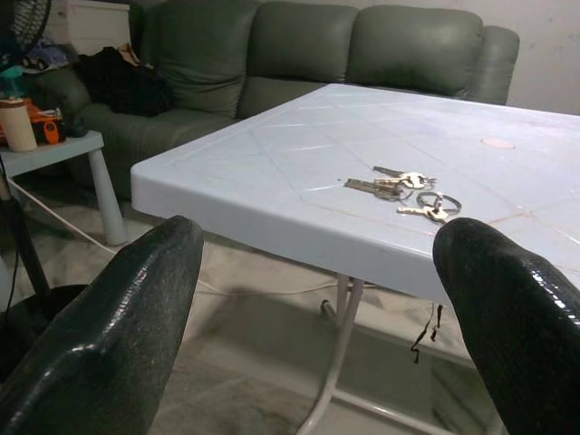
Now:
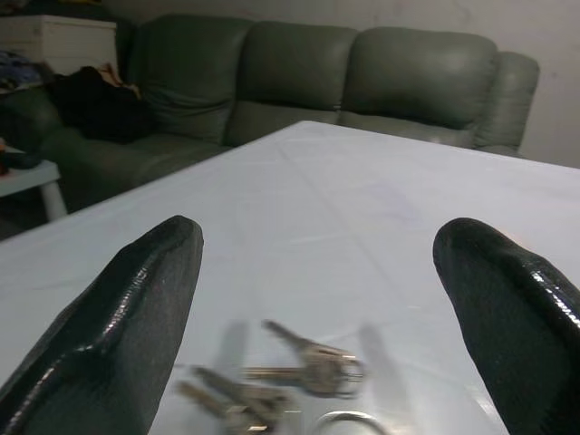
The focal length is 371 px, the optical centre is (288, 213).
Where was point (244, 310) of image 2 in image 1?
[358, 164]
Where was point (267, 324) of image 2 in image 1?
[374, 168]
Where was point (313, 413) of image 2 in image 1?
[417, 191]
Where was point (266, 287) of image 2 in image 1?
[364, 157]
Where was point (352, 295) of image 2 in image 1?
[415, 161]
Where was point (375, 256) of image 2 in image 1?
[421, 148]
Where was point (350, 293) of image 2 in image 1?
[413, 160]
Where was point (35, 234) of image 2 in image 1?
[206, 136]
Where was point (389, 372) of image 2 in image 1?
[448, 182]
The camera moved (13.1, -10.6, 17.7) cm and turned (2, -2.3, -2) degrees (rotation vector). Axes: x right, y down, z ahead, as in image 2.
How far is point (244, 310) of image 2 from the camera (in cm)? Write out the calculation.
In image 1: (358, 164)
Lens distortion: small
With the camera's turn undone = (358, 164) rotated by (-2, 2.3, 2) degrees = (375, 180)
Shift in x = 375 - 244 = 131 px
Pixels from centre = 375 - 288 = 87 px
Depth = (focal length * move right - pixels from centre * move ahead) / shift = (371 * 13.1 - 87 * 17.7) / 131 = (4860.1 - 1539.9) / 131 = 3320.2 / 131 = 25.3 cm
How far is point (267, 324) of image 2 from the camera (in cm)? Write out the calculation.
In image 1: (374, 168)
Lens distortion: small
With the camera's turn undone = (374, 168) rotated by (-2, 2.3, 2) degrees = (391, 184)
Shift in y = 184 - 324 = -140 px
Pixels from centre = 184 - 213 = -29 px
Depth = (focal length * move down - pixels from centre * move ahead) / shift = (371 * (-10.6) - (-29) * 17.7) / (-140) = (-3932.6 - (-513.3)) / (-140) = -3419.3 / (-140) = 24.4 cm
